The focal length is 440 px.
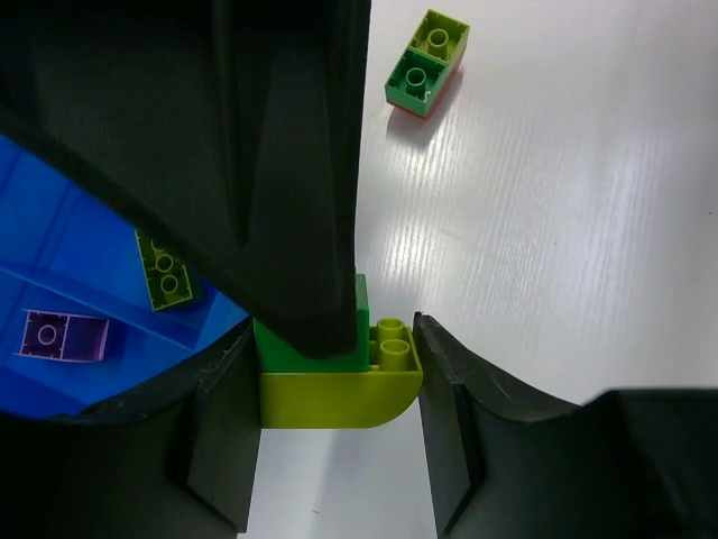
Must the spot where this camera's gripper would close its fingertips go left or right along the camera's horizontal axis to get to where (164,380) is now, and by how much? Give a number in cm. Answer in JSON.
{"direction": "left", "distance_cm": 3.4}

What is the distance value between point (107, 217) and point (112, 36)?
32.4cm

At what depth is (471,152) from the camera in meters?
0.322

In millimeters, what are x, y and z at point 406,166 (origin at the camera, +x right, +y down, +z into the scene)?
(32, -77, 327)

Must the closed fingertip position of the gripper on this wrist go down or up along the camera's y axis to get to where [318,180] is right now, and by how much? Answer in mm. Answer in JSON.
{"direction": "up", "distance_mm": 37}

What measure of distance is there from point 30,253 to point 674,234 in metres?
0.465

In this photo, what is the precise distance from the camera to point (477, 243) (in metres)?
0.313

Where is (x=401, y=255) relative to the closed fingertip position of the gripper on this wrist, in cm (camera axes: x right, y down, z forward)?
(3.4, -2.9, 17.0)

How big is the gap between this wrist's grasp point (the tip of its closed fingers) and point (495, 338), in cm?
18.5

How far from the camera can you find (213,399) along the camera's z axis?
0.090m

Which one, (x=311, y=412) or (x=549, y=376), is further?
(x=549, y=376)

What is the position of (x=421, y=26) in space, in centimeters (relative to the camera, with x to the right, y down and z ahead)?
(3.9, -16.6, 29.7)

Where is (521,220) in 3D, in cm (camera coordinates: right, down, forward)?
(11.2, -3.5, 31.1)

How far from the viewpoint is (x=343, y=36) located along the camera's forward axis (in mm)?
77

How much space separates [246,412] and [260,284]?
0.045m

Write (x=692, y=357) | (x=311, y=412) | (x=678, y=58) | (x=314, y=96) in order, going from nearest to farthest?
(x=314, y=96) < (x=311, y=412) < (x=692, y=357) < (x=678, y=58)

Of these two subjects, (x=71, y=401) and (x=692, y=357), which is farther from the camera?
(x=71, y=401)

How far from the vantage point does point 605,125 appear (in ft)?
1.026

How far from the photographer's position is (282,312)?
92 millimetres

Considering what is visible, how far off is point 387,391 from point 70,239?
33.6 cm

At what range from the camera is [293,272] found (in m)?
0.091

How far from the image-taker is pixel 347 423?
130mm

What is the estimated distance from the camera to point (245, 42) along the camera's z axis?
78 mm

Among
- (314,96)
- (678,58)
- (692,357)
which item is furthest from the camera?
(678,58)

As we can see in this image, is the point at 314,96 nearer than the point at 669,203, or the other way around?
the point at 314,96

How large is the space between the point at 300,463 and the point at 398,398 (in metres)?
0.214

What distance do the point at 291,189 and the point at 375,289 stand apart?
23.4 cm
